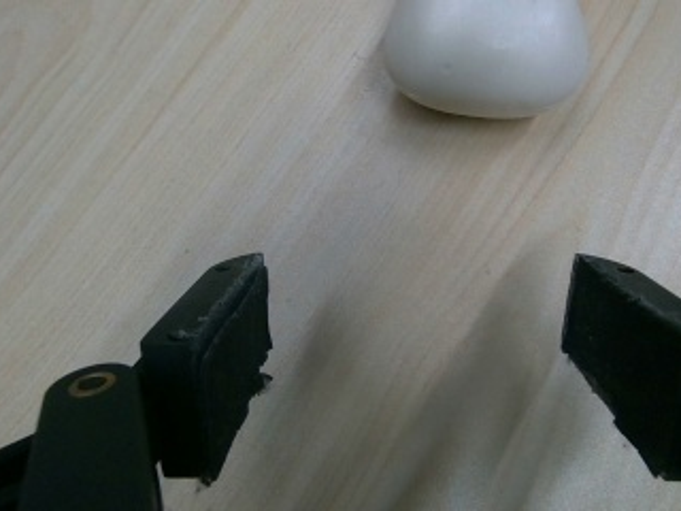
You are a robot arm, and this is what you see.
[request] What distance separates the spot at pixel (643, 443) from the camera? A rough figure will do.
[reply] 7 centimeters
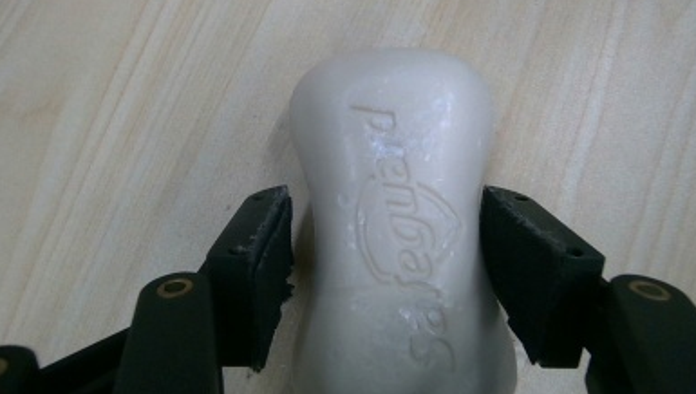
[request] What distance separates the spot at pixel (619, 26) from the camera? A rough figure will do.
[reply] 12 centimeters
